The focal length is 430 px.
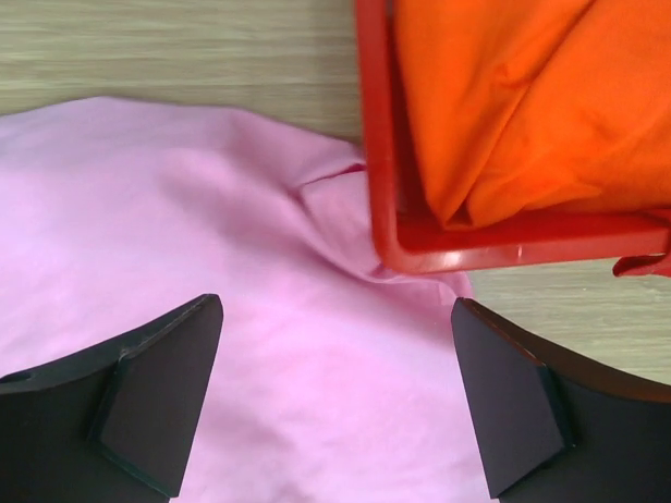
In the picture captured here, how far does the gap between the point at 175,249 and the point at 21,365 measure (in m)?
0.150

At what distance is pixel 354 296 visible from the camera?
1.002 ft

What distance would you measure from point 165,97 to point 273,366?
201mm

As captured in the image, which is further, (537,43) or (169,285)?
(169,285)

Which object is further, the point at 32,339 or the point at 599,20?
the point at 32,339

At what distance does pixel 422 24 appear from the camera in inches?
8.54

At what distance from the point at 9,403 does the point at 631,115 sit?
0.898 feet

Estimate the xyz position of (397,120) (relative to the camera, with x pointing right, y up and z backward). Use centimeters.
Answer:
(3.6, 7.6, -24.8)

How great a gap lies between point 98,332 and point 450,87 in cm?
29.0

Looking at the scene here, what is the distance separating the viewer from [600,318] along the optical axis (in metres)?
0.309

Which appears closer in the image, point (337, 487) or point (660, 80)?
point (660, 80)

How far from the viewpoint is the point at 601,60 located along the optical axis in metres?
0.214

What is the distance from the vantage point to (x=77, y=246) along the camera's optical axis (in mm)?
298

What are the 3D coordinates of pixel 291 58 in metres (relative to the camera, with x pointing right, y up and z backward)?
(-0.028, 0.124, -0.272)

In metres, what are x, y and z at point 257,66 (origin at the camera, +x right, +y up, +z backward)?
(-0.050, 0.118, -0.273)

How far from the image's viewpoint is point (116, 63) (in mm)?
273

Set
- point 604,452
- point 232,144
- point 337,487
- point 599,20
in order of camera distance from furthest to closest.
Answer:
point 337,487 → point 232,144 → point 599,20 → point 604,452

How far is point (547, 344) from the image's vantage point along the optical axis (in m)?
0.096

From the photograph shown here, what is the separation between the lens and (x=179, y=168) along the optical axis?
28.7cm

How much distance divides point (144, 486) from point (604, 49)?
0.867 ft

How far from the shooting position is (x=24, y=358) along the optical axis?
31.5 cm

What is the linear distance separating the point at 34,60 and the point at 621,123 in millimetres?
352

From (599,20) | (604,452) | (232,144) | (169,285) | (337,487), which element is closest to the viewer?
(604,452)
